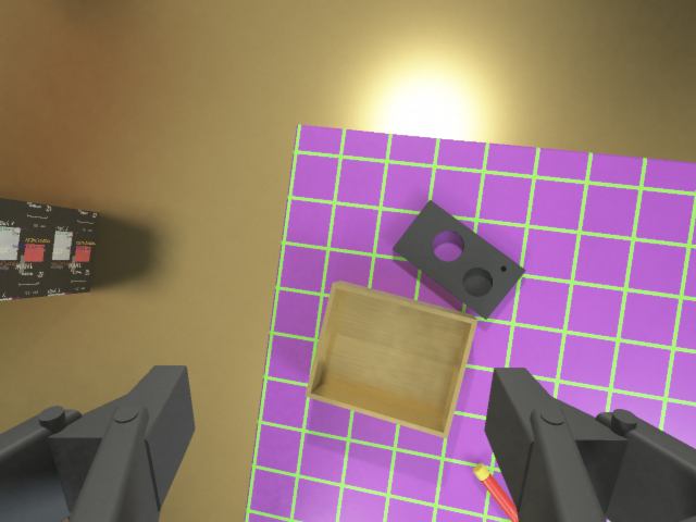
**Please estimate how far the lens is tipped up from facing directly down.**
9°

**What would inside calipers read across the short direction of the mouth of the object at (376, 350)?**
11 centimetres

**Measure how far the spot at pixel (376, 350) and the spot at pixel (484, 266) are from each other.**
14 centimetres

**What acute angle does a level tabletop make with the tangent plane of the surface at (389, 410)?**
90°

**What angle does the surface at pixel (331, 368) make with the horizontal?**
0°

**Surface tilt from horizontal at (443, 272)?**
0°

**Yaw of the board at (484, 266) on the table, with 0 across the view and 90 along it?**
37°

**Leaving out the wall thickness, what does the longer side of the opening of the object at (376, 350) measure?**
14 centimetres

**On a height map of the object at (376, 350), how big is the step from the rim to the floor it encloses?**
4 centimetres

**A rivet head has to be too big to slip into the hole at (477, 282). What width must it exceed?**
3 centimetres

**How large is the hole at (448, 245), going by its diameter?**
3 centimetres

